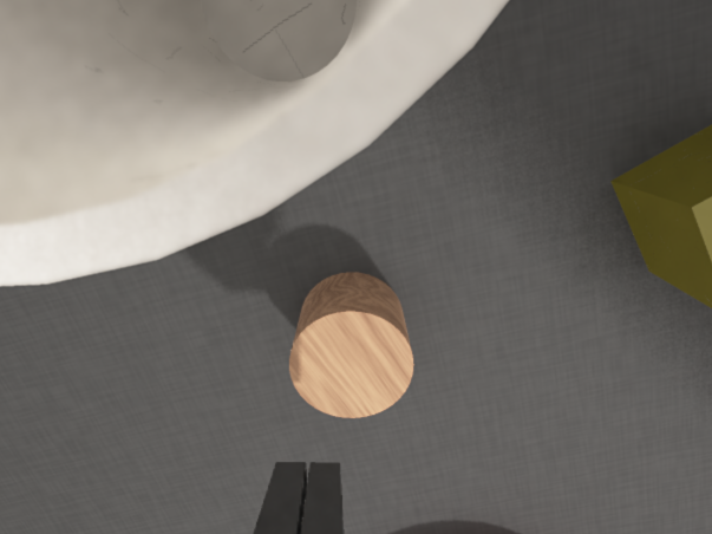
Question: Can you tell how far the cube at (x=686, y=214) is from the camera? Tell me briefly.
Answer: Approximately 10.5 cm.

Question: Can you tell if the spot at pixel (x=513, y=66) is closer to the camera than the spot at pixel (x=64, y=429)? Yes or no?
Answer: yes

Question: What's the depth to the cylinder at (x=351, y=347)? Tell me briefly.
Answer: Roughly 12.1 cm.

Question: Distance of the spot at pixel (x=640, y=444) from camera < 9 cm? Yes or no?
Answer: no

Question: In three-dimensional space, how far apart are the cylinder at (x=351, y=347) and the cube at (x=686, y=214)? Tell me briefly.
Answer: Close to 8.8 cm.

Question: Say the depth of the spot at pixel (x=124, y=360). Tell me briefly.
Answer: Looks like 15.6 cm.

Question: distance from camera to the spot at pixel (x=0, y=397)? Tell me briefly.
Answer: Around 16.1 cm.

Question: What's the depth of the spot at pixel (x=589, y=1) in this frame? Tell me briefly.
Answer: The depth is 11.7 cm.

